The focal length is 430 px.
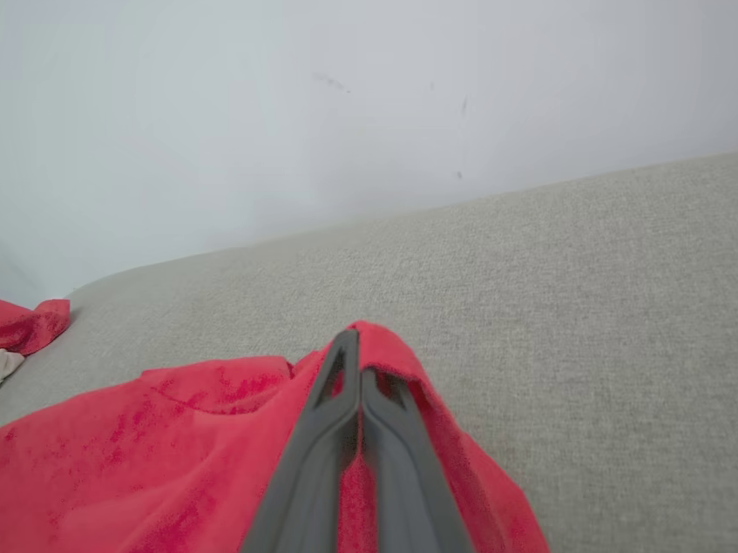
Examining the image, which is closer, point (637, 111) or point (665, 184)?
point (665, 184)

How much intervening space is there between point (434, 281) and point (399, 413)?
0.195 metres

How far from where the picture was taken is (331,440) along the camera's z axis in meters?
0.072

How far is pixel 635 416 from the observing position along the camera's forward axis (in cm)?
15.4

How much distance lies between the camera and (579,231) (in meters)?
0.259

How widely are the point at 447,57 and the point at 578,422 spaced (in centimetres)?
47.8

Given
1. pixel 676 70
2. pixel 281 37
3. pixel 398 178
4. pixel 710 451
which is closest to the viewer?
pixel 710 451

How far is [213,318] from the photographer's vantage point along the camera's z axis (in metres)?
0.331

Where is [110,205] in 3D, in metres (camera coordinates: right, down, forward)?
(-0.508, -0.140, 0.842)

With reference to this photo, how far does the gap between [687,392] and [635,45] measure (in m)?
0.451

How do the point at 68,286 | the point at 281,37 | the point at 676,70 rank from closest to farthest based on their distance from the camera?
the point at 676,70
the point at 281,37
the point at 68,286

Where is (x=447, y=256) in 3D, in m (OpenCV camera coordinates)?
(0.052, -0.013, 0.287)

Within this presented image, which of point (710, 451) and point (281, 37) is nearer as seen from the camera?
point (710, 451)

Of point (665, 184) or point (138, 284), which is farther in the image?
point (138, 284)

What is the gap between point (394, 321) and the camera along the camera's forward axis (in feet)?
0.810

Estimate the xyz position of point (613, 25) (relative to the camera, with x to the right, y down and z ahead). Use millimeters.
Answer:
(254, -260, 459)

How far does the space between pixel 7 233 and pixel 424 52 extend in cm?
104.9

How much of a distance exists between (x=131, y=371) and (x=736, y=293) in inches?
14.38

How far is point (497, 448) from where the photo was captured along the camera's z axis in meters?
0.163

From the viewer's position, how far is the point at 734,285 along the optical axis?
0.186 m

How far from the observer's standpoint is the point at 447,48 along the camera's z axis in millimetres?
517

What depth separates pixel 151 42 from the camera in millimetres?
612

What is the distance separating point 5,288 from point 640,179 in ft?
4.828
